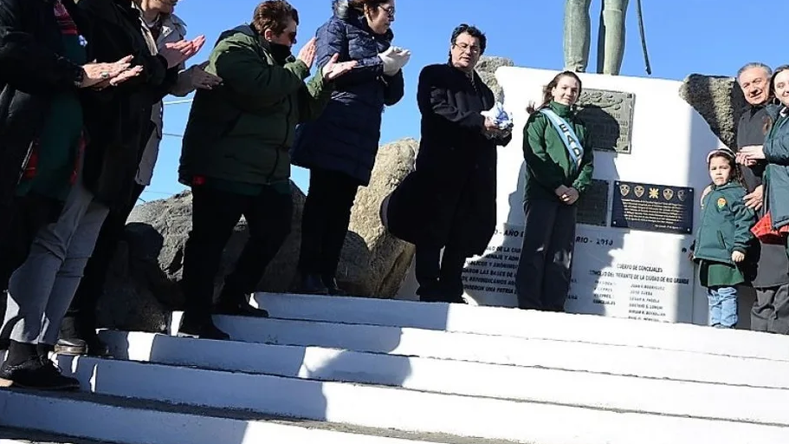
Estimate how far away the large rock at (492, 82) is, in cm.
750.8
